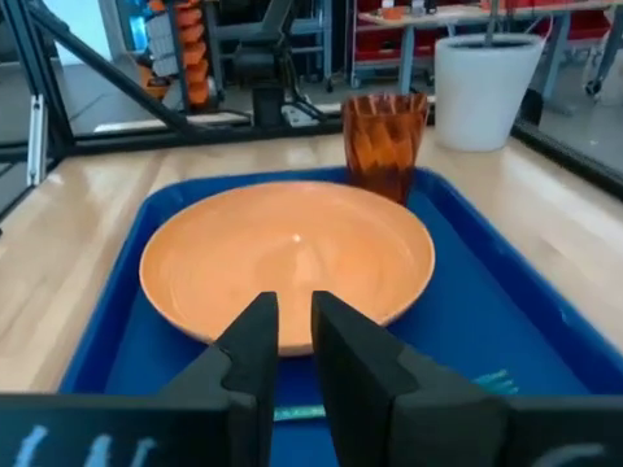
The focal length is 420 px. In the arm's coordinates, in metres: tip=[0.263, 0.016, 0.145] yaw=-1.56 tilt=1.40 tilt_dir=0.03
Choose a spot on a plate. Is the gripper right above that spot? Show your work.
Plate: pixel (288, 265)
Where the gripper would land: below the picture
Gap right in the picture ≈ 0.008 m
Gap up in the picture ≈ 0.235 m
Picture right, in the arm's axes = (cos(yaw), sin(yaw)) = (cos(-1.56), sin(-1.56)) = (0.011, -1.000)
Picture up, in the arm's axes = (-sin(yaw), cos(yaw)) = (1.000, 0.011)
Move = gap right × picture right + gap up × picture up = 0.008 × (0.011, -1.000) + 0.235 × (1.000, 0.011) = (0.235, -0.005) m
Goal = tip + move = (0.263, 0.016) + (0.235, -0.005) = (0.498, 0.011) m
Length of the move = √(0.235² + (-0.005)²) = 0.235 m
Lined up (within 0.02 m)? 0.235 ≥ 0.02, so no
